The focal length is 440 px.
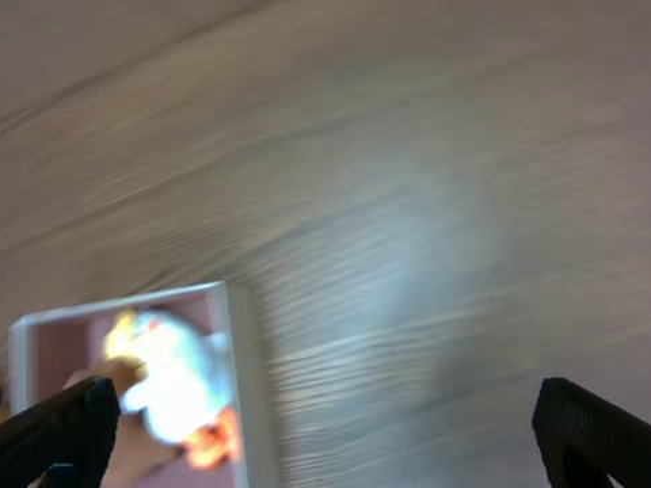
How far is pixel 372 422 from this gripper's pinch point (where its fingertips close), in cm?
33.2

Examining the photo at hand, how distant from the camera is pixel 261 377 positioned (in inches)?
16.12

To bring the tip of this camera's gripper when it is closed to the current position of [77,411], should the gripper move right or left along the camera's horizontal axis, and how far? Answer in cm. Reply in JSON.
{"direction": "left", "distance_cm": 4.5}

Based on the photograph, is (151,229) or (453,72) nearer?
(453,72)

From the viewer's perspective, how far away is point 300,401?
41.3cm

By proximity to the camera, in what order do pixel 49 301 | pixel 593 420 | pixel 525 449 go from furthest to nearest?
pixel 49 301
pixel 525 449
pixel 593 420

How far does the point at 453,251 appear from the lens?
16.11 inches

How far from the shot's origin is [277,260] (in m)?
0.440

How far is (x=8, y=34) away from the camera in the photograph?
436 millimetres

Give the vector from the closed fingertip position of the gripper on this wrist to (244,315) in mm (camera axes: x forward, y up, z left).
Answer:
(306, -31, 72)

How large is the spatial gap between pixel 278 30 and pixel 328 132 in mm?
136

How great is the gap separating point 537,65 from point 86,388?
0.465 metres

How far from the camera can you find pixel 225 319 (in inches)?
13.68

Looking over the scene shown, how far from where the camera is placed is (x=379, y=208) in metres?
0.429

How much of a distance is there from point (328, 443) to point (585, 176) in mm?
336

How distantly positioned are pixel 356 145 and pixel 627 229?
255 millimetres

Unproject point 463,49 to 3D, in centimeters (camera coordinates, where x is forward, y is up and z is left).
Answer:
(43.9, 19.4, -13.7)

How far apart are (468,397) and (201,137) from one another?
374mm

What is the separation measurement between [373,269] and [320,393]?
4.99 inches

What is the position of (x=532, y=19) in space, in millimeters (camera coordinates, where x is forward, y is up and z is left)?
(431, 220, -203)

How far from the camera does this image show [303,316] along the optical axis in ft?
1.395

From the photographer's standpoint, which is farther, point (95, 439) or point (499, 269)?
point (499, 269)

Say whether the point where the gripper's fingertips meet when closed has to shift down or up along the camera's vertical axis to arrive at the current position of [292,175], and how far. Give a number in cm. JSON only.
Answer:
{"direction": "up", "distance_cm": 10.5}

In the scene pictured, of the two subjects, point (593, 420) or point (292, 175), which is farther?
point (292, 175)

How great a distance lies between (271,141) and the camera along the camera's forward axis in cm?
46.1

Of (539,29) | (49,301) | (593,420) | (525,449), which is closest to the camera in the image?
(593,420)

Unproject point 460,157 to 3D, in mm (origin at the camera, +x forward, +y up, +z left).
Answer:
(422, 82, -129)
